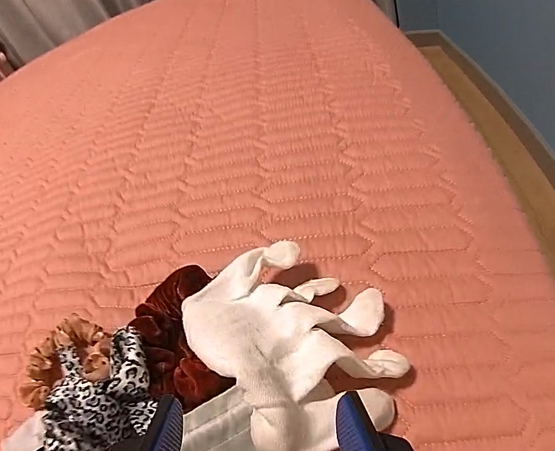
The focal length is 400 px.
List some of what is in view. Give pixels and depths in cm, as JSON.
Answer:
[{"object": "wooden floor strip", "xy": [515, 121], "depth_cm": 95.6}, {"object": "white glove", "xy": [276, 334], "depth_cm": 17.8}]

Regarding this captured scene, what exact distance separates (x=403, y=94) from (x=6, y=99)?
0.884 m

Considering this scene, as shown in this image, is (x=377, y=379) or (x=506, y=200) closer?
(x=377, y=379)

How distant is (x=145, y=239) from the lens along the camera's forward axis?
0.883ft

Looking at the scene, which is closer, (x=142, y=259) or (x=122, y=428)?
(x=122, y=428)

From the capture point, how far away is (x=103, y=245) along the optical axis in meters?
0.277

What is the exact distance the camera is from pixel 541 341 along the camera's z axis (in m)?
0.160

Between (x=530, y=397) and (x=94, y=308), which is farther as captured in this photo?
(x=94, y=308)

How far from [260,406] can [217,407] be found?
2.6 cm

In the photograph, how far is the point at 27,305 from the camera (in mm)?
264

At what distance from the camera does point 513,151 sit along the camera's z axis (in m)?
0.913

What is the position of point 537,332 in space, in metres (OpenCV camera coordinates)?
(0.132, 0.046, 0.164)

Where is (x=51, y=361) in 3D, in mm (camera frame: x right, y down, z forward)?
(-145, 81, 215)

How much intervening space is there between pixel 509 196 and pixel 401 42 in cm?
25.5

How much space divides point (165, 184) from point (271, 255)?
0.133 meters

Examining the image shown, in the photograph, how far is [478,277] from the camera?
0.625 ft

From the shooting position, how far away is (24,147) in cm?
47.8

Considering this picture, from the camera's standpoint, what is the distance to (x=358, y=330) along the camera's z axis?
0.599ft
